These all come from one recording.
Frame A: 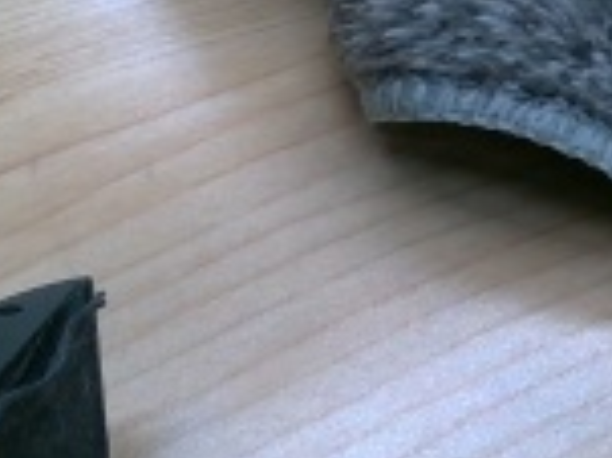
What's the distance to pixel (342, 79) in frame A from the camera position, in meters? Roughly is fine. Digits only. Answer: 0.15
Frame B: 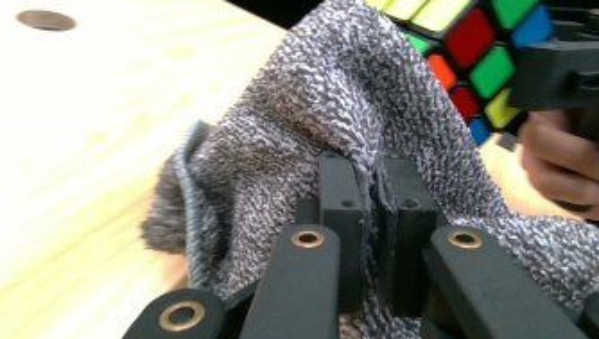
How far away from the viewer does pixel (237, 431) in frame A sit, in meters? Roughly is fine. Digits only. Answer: 0.11
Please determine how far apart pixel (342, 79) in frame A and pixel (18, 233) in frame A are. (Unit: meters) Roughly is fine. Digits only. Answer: 0.06
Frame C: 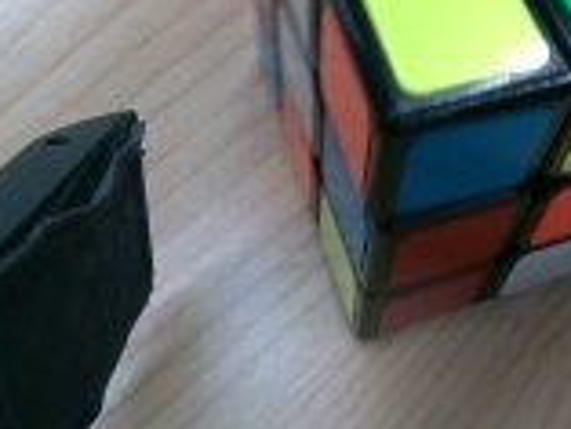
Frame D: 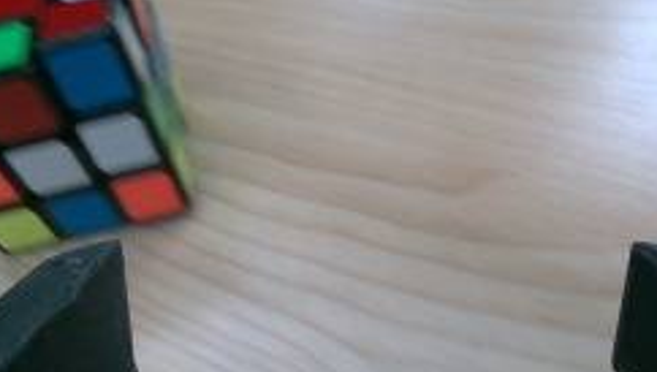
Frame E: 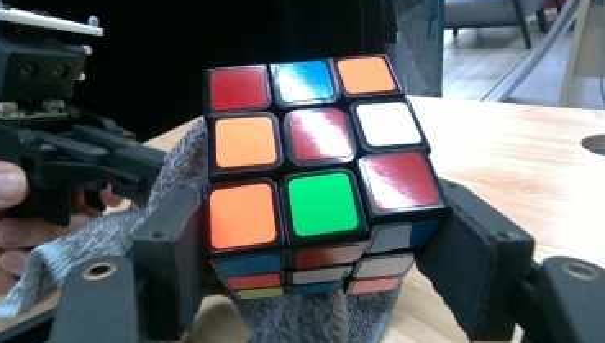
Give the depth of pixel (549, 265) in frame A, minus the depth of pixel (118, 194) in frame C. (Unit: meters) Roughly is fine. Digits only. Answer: 0.04
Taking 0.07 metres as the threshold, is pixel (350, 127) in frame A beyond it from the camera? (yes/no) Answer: Yes
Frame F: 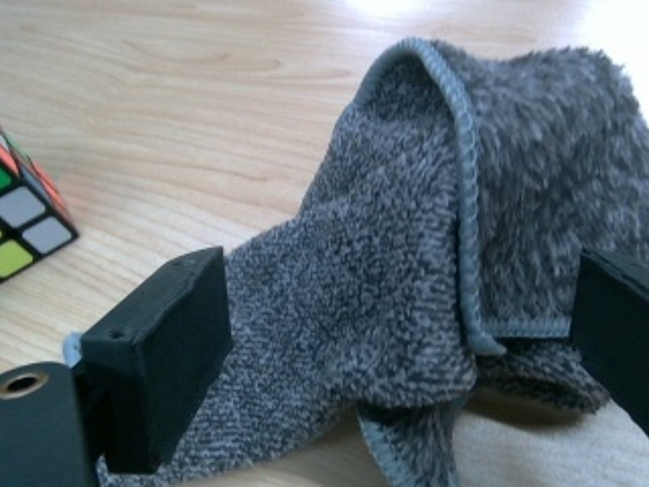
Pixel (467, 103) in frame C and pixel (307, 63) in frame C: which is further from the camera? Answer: pixel (307, 63) in frame C
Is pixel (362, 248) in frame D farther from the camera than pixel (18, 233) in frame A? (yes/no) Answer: Yes
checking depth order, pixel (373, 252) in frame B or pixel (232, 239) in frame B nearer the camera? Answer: pixel (373, 252) in frame B
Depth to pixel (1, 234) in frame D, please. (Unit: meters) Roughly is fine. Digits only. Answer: 0.16
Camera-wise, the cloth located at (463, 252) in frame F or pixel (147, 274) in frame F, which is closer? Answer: cloth located at (463, 252) in frame F
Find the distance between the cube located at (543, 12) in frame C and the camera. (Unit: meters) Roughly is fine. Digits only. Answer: 0.07
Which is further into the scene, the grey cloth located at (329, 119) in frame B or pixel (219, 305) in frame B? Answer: grey cloth located at (329, 119) in frame B
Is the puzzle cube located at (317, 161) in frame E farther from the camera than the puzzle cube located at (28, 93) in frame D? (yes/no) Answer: No
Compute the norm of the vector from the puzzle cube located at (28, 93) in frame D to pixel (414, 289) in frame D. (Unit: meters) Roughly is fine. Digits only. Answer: 0.10
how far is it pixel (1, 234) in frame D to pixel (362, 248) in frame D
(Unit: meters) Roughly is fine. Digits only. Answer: 0.10
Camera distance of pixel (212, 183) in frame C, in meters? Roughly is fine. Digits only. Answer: 0.13
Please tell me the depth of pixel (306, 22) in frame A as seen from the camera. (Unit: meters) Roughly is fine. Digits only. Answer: 0.15
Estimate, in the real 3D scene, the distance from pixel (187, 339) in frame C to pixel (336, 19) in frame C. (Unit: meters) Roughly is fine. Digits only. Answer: 0.06
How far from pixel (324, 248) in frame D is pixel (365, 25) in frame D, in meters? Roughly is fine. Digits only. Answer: 0.10
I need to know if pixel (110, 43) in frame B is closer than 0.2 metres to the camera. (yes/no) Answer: No
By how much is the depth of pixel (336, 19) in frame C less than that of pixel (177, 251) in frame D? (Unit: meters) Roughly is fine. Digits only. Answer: 0.09
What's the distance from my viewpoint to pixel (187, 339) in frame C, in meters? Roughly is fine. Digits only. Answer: 0.12
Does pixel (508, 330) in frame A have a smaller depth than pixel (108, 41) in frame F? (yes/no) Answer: Yes
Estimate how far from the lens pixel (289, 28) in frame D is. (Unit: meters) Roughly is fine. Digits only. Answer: 0.23
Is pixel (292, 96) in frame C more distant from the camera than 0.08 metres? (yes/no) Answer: Yes
